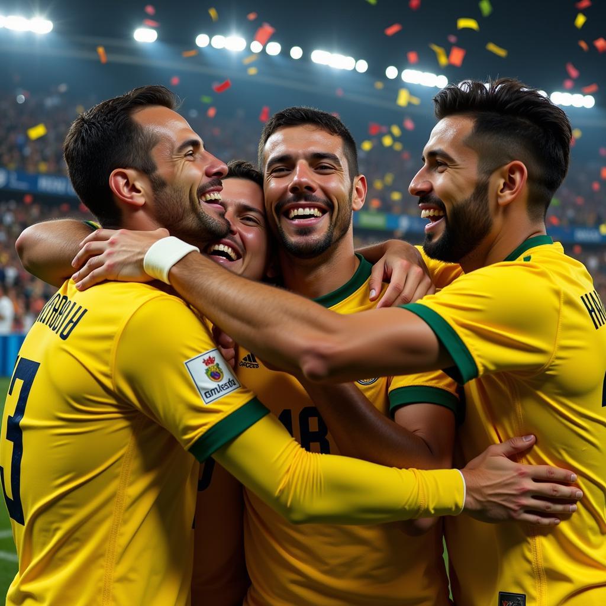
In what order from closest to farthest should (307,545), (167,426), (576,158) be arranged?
(167,426) < (307,545) < (576,158)

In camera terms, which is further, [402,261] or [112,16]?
[112,16]

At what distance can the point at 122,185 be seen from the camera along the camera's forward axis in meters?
2.64

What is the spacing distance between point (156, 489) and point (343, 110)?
1147 inches

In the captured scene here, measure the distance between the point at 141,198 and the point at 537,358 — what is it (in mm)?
1526

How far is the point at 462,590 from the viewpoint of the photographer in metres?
2.50

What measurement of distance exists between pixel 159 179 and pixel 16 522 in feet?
4.31

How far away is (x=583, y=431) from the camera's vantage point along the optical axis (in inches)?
90.6

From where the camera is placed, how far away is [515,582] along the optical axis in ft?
7.49

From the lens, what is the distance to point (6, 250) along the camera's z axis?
19016 mm

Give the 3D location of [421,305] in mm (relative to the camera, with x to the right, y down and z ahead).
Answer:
(359, 6, 2135)

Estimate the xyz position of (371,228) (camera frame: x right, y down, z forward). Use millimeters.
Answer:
(2674, -2929, 27578)

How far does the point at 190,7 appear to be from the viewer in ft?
75.9

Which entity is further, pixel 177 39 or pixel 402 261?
pixel 177 39

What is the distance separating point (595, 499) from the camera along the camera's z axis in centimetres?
232

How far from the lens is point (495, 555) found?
2.36 meters

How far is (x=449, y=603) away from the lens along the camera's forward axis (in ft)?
8.55

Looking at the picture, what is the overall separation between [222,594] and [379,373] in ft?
4.17

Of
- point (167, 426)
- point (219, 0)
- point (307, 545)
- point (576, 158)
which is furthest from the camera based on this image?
point (576, 158)

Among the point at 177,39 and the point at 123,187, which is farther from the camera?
the point at 177,39

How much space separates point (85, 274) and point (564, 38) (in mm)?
25894

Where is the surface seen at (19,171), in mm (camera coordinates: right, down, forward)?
(-8367, -3873, 20828)

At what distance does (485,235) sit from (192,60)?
87.3 feet
